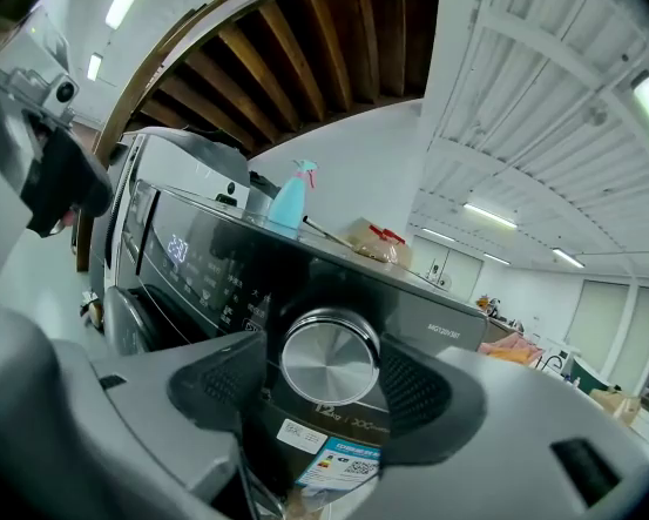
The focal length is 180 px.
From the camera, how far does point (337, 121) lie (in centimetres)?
149.7

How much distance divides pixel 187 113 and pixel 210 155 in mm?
1217

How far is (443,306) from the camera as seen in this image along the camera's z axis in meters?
0.096

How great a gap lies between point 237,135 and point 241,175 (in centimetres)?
119.6

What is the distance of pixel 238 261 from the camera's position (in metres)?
0.114

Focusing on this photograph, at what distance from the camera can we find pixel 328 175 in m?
1.605

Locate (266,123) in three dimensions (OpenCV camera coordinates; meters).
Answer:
(-0.581, -1.345, 1.412)

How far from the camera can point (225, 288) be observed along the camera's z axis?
0.116 meters

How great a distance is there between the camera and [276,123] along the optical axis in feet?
4.914

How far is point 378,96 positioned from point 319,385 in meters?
2.152

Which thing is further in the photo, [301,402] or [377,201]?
[377,201]

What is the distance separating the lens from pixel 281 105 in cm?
121.1

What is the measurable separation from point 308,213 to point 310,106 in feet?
3.432

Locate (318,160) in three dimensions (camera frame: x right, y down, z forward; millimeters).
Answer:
(-61, -1001, 1601)

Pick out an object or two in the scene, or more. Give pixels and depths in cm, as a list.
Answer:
- dial [330,356]: 9.1 cm

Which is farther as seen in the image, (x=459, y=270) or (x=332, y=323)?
(x=459, y=270)

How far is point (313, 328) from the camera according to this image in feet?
0.306
